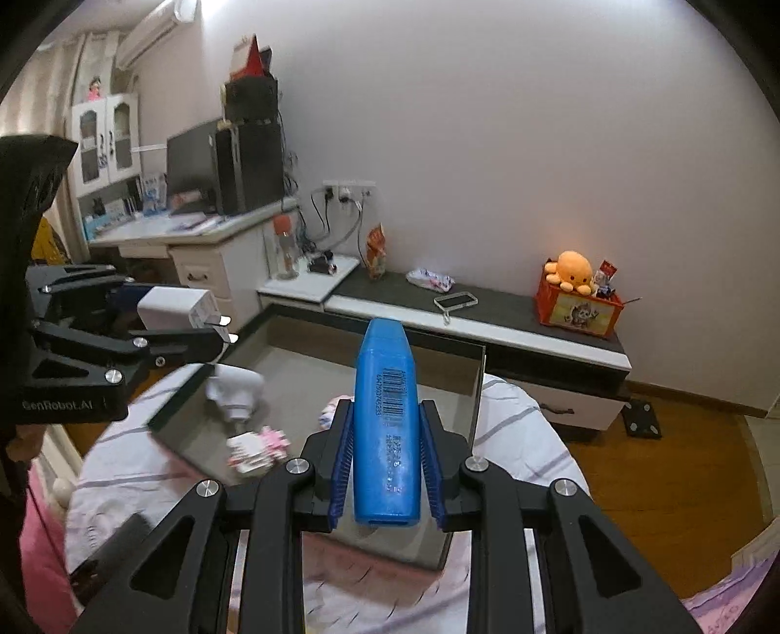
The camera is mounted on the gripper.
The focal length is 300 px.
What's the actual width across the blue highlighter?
0.024 m
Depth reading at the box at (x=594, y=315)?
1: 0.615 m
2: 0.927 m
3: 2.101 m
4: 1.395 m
2: 0.927 m
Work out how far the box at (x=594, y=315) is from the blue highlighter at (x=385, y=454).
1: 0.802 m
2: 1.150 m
2: 1.150 m
